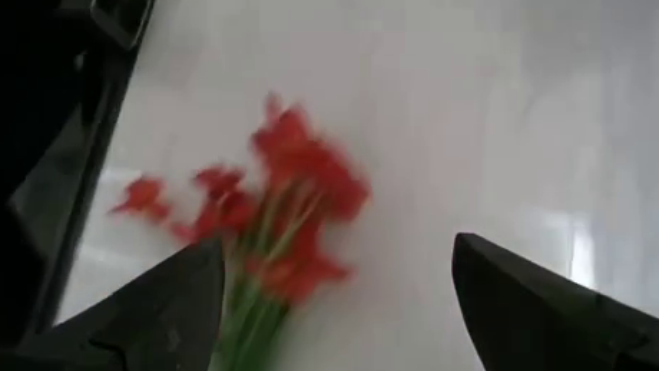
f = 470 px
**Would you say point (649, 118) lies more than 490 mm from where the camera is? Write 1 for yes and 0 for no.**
0

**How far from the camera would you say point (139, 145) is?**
Approx. 29.5 cm

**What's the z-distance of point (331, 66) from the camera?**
Approx. 28.6 cm

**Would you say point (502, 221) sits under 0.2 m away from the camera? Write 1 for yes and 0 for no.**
0

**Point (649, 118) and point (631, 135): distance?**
Approx. 1.3 cm

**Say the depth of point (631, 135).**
Approx. 24.4 cm

